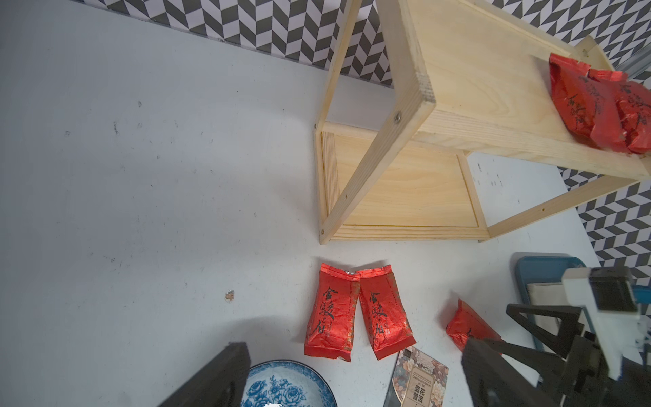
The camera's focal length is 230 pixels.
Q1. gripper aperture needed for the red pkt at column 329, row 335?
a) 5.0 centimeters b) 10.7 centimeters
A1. a)

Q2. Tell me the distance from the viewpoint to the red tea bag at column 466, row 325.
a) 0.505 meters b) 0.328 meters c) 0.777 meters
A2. b)

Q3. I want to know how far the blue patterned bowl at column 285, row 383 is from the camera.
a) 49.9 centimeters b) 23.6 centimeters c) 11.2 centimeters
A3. b)

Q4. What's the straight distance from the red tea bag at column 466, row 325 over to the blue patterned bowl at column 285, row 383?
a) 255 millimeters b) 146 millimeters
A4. a)

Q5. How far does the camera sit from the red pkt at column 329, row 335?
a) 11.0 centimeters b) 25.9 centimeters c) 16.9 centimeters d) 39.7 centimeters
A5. b)

